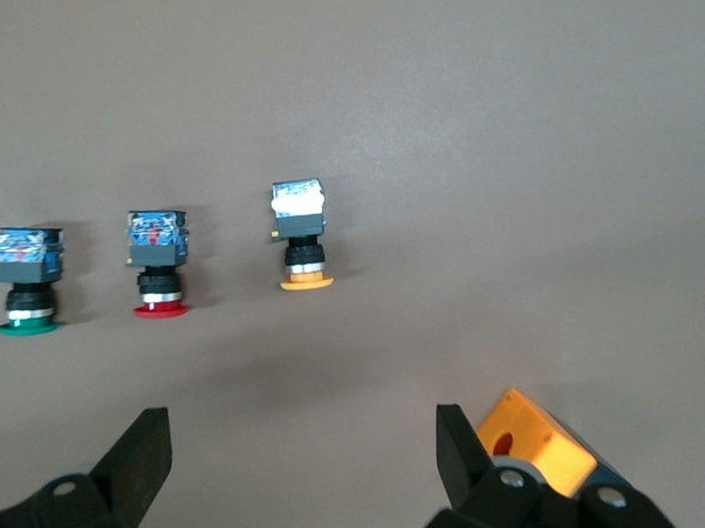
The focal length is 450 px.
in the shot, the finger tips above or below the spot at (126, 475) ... above
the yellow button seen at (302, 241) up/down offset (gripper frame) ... up: 4.6 centimetres
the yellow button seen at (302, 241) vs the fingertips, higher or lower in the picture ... higher
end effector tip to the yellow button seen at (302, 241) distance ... 17.4 centimetres
